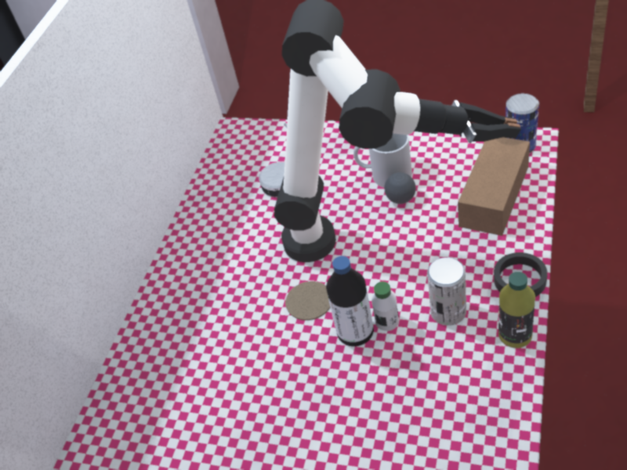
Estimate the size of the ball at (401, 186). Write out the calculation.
Real span ≈ 6.5 cm
Endpoints: (389, 199), (411, 177)
Span in the image = √((411 - 389)² + (199 - 177)²) = 31 px
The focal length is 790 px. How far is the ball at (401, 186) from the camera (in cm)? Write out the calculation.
Distance = focal length · real span / span in the image = 790 · 6.5 / 31 = 165.6 cm
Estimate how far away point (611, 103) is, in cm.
302.8
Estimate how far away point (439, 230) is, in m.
1.61
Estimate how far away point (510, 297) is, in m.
1.31
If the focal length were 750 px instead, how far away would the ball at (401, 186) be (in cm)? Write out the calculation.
Distance = focal length · real span / span in the image = 750 · 6.5 / 31 = 157.3 cm
